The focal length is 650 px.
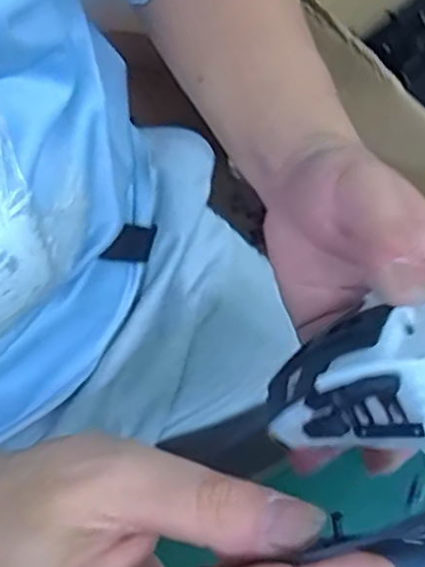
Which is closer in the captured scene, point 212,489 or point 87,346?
point 212,489

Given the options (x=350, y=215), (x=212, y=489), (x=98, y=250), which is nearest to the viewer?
(x=212, y=489)

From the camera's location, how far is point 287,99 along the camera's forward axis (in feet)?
1.087

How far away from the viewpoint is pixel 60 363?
0.408 m

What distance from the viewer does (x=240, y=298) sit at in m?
0.463

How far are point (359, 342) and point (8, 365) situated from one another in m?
0.238

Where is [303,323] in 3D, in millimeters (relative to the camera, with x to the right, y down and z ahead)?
(44, 19, 311)

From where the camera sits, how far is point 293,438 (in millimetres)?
236

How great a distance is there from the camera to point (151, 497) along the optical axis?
0.620 ft

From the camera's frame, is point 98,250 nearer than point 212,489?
No

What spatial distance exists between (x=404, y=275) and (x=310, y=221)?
68mm

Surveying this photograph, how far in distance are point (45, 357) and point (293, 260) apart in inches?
7.00

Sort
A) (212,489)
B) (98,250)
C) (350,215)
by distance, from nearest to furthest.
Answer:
1. (212,489)
2. (350,215)
3. (98,250)

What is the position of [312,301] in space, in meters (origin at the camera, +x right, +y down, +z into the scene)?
(0.047, 0.009, 0.304)

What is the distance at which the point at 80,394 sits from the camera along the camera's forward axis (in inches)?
16.51

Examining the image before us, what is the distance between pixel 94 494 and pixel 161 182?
1.009ft

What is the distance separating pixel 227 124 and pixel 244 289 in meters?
0.148

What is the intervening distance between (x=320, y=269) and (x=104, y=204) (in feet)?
0.468

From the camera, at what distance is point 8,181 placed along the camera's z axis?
0.315 m

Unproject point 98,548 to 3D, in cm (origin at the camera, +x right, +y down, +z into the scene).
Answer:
(-3.3, 7.7, 18.4)

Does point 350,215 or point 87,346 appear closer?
point 350,215

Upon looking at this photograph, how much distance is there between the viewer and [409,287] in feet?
0.693

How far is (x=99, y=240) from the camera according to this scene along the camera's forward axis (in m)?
0.383
